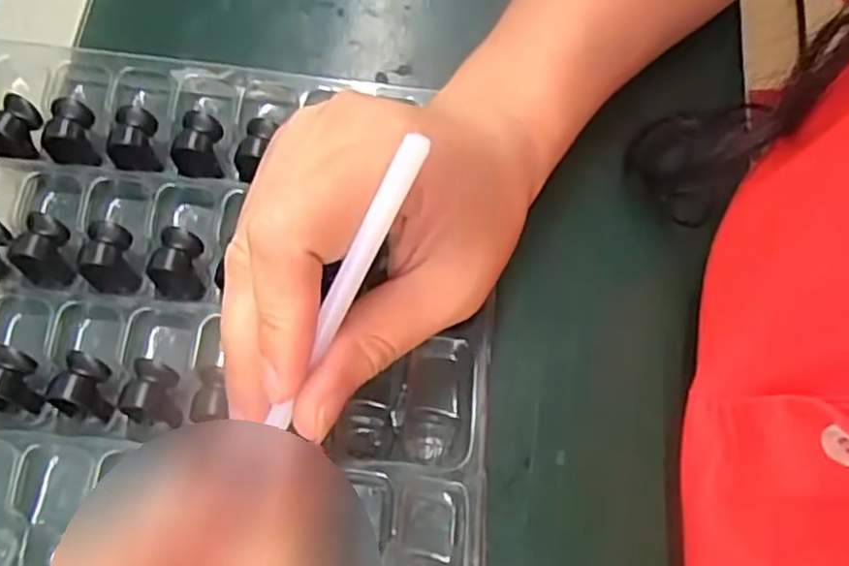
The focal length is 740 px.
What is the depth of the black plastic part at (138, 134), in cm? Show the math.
Endpoints: (134, 105), (134, 170)
True size ≈ 2.5 cm
Size in pixels = 170 - 105 = 65 px
Distance from the camera = focal length * true size / size in pixels = 740 * 2.5 / 65 = 28.5 cm
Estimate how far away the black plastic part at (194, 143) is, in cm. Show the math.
Endpoints: (195, 109), (195, 178)
True size ≈ 2.6 cm
Size in pixels = 178 - 109 = 69 px
Distance from the camera = focal length * true size / size in pixels = 740 * 2.6 / 69 = 27.9 cm
